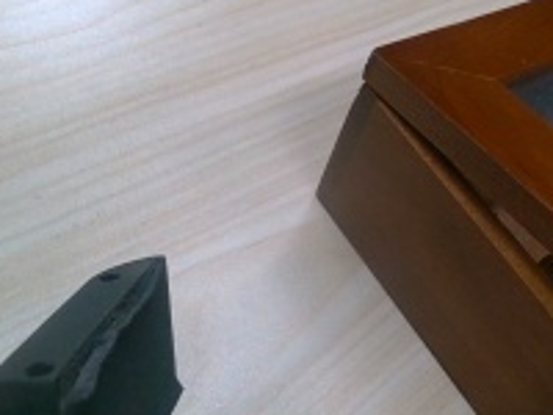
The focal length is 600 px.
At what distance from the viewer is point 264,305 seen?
0.17 m

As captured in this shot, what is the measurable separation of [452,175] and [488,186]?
1.4 centimetres

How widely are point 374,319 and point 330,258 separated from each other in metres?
0.02

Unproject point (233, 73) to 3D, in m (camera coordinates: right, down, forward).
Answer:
(-0.015, -0.048, 0.224)

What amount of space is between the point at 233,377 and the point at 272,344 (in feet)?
0.05

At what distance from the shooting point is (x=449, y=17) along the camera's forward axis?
0.883 feet

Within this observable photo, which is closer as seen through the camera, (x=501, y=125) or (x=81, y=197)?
(x=501, y=125)

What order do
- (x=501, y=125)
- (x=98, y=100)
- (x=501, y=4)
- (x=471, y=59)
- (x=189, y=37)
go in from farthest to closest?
(x=501, y=4)
(x=189, y=37)
(x=98, y=100)
(x=471, y=59)
(x=501, y=125)

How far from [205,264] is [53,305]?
4.3cm

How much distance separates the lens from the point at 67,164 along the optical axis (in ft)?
0.62

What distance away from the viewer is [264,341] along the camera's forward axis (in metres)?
0.17

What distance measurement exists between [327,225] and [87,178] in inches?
2.96

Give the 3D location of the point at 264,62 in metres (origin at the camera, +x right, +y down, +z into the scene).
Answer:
(-0.004, -0.054, 0.230)

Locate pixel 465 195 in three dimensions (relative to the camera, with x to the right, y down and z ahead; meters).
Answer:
(0.046, -0.003, 0.142)

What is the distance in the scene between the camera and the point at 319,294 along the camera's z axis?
7.08 inches

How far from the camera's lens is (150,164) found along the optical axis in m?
0.20

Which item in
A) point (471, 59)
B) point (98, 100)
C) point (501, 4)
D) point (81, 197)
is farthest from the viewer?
point (501, 4)

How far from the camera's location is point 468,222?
140 mm

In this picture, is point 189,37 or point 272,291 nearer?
point 272,291

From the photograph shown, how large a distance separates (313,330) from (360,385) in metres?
0.02

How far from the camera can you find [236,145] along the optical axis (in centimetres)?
20.6

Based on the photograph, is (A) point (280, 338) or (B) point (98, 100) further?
(B) point (98, 100)

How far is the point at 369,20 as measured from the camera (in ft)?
0.84
